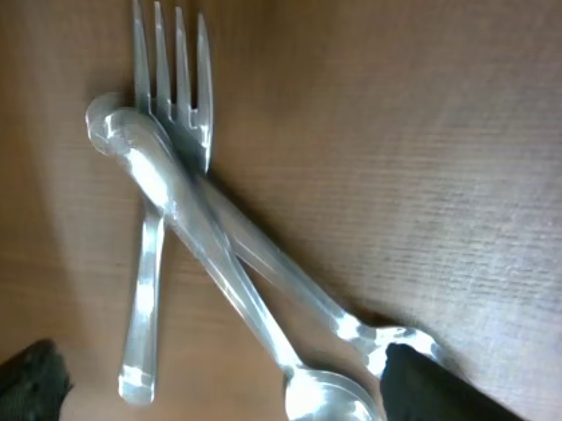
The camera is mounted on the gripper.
> Viewed from the camera, which direction does the fork @ (186, 122) move if it trades places with the spoon @ (332, 410): right or left?
Right
> In a left-right flipped copy of this picture, which side would the spoon @ (332, 410) be on relative to the fork @ (186, 122), left or right?
Left
> If this image loads line by line from the top down, which of the fork @ (186, 122) or the spoon @ (332, 410) appears on screen first?
The fork
